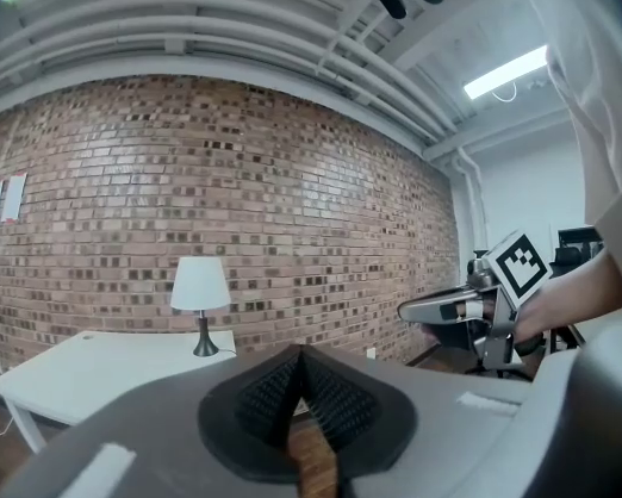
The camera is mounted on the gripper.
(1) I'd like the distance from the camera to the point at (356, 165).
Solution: 138.0 centimetres
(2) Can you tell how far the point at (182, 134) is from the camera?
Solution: 78.4 centimetres
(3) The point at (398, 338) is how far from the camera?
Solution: 144.3 centimetres
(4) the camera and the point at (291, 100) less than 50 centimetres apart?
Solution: no
